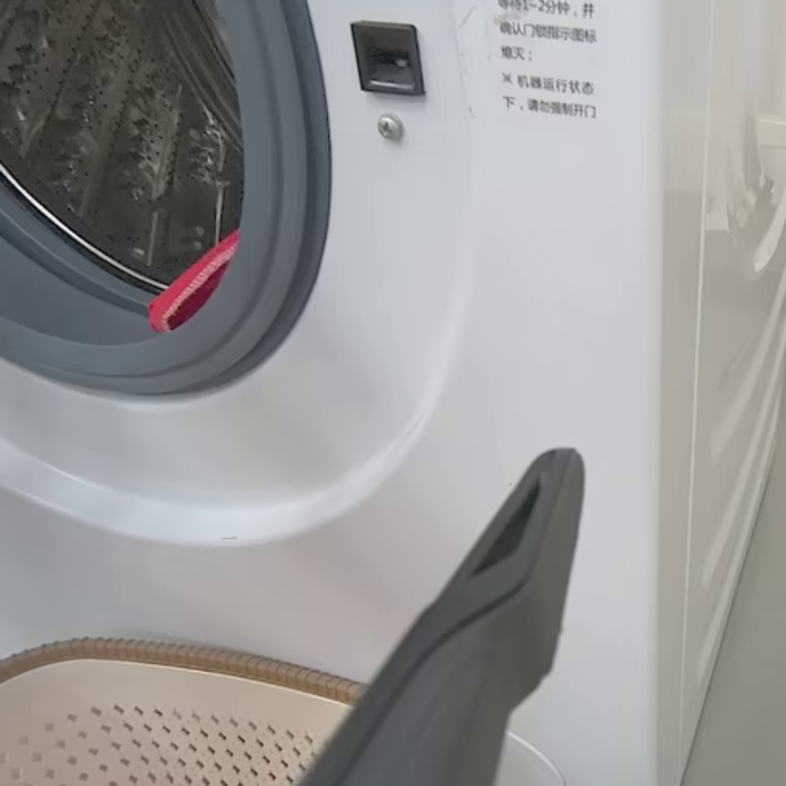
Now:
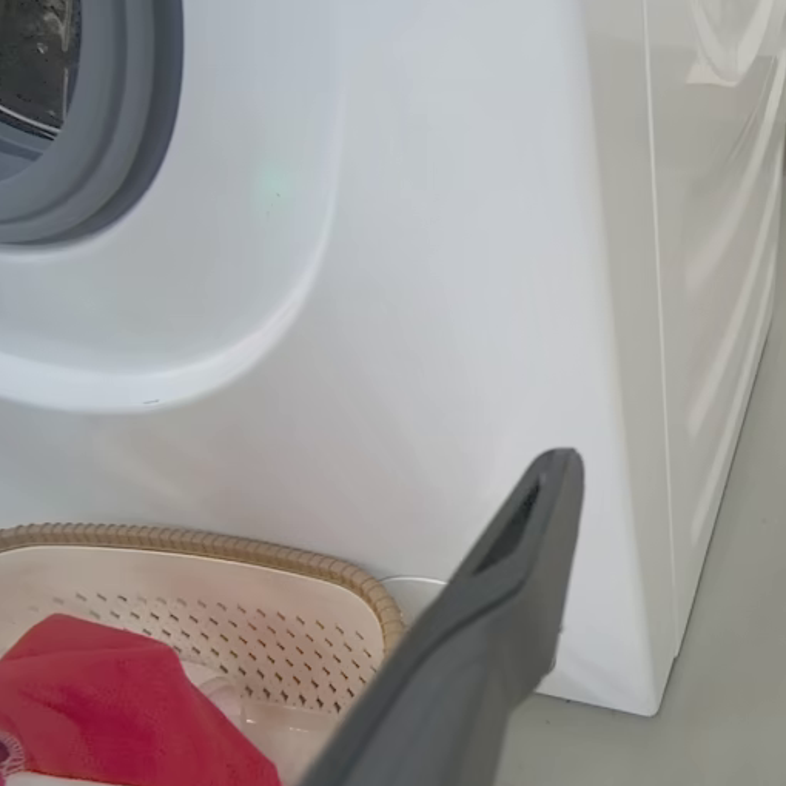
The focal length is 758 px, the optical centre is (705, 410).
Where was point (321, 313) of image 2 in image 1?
[401, 478]
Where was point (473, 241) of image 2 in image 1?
[545, 434]
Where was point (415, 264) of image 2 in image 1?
[492, 447]
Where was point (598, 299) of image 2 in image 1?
[645, 486]
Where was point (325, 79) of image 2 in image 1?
[436, 299]
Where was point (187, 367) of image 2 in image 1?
[262, 508]
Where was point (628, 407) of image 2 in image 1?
[659, 571]
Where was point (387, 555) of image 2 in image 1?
hidden
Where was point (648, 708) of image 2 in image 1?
out of view
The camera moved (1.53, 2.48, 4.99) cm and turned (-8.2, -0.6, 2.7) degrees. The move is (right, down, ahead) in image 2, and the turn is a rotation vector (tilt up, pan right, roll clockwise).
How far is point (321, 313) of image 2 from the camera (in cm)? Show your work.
Match in image 1: (401, 478)
Lens distortion: small
Without the rotation = (401, 478) rotated by (8.2, 0.6, -2.7) degrees = (412, 383)
Parallax in x = 412 - 321 = 91 px
Pixels from centre = 412 - 705 = -293 px
Depth = (focal length × move right - pixels from centre × move ahead) / parallax = (758 × 1.53 - (-293) × 4.99) / 91 = (1159.74 - (-1462.07)) / 91 = 2621.81 / 91 = 28.8 cm
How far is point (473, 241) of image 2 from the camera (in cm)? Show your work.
Match in image 1: (545, 434)
Lens distortion: small
Without the rotation = (545, 434) rotated by (8.2, 0.6, -2.7) degrees = (551, 333)
Parallax in y = 333 - 241 = 92 px
Pixels from centre = 333 - 410 = -77 px
Depth = (focal length × move down - pixels from centre × move ahead) / parallax = (758 × 2.48 - (-77) × 4.99) / 92 = (1879.84 - (-384.23)) / 92 = 2264.07 / 92 = 24.6 cm
